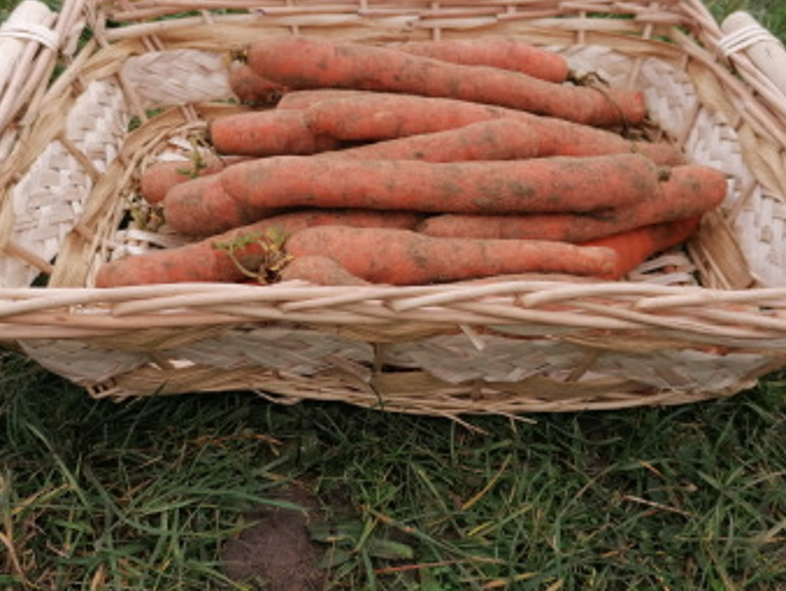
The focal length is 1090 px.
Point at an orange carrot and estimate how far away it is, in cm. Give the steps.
Position in the image: (408, 187)
Edge pixels: (166, 201), (654, 177)
Span in pixels = sqrt((654 - 166)^2 + (201 - 177)^2) = 489 px
Physical span: about 21.0 cm
Depth = focal length * physical span / span in pixels = 1090 * 21.0 / 489 = 46.8 cm
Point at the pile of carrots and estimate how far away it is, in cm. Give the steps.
Position in the image: (417, 173)
Edge pixels: (143, 182), (719, 173)
Span in pixels = sqrt((719 - 143)^2 + (182 - 173)^2) = 576 px
Physical span: about 25.8 cm
Depth = focal length * physical span / span in pixels = 1090 * 25.8 / 576 = 48.8 cm
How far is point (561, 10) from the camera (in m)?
0.579
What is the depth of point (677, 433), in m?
0.471
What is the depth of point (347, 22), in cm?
57.2
